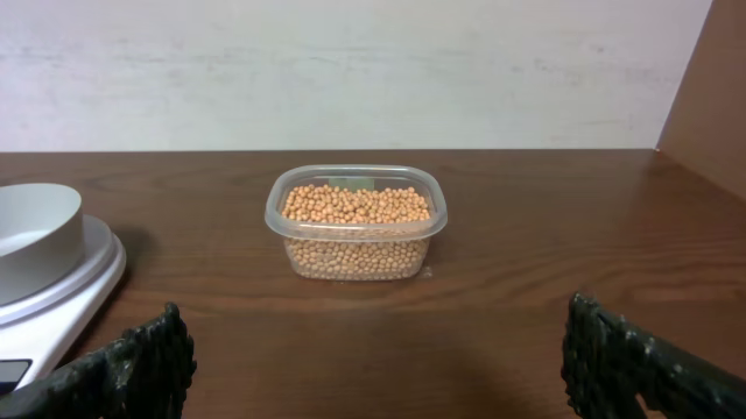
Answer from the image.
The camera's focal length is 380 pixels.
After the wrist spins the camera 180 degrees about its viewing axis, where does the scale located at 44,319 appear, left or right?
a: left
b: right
b

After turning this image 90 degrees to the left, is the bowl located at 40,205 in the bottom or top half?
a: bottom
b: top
a

